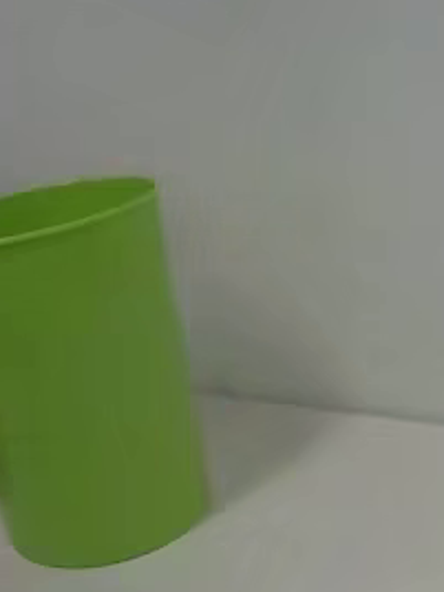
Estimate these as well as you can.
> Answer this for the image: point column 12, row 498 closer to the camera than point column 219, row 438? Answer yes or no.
yes
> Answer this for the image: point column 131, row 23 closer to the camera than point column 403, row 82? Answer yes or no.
no
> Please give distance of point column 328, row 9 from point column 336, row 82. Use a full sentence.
The distance from point column 328, row 9 to point column 336, row 82 is 4.3 cm.
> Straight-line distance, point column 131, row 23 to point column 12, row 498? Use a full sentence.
The distance from point column 131, row 23 to point column 12, row 498 is 34.1 cm.
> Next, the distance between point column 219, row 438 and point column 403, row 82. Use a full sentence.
The direct distance between point column 219, row 438 and point column 403, row 82 works out to 29.3 cm.
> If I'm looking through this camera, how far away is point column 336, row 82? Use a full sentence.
Relative to the camera, point column 336, row 82 sits at a depth of 57.0 cm.
